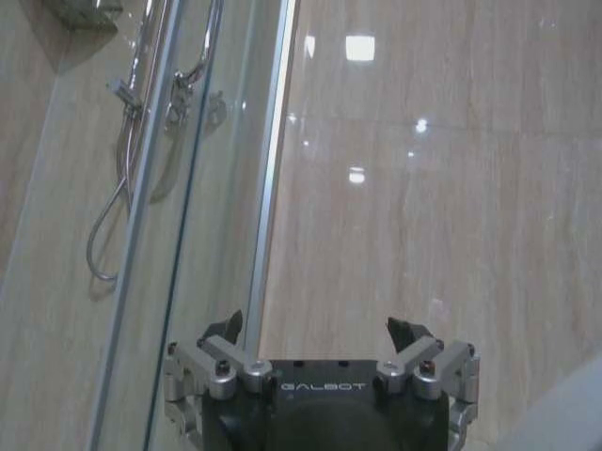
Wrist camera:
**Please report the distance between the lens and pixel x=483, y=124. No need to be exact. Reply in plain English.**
The range from the camera to pixel x=483, y=124 is 82cm.

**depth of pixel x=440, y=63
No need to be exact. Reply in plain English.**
In this image, the depth of pixel x=440, y=63 is roughly 87cm.

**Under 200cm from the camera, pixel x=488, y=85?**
yes

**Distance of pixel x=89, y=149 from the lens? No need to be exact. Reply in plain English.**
Pixel x=89, y=149 appears at a camera distance of 99cm.

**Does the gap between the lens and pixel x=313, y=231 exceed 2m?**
no

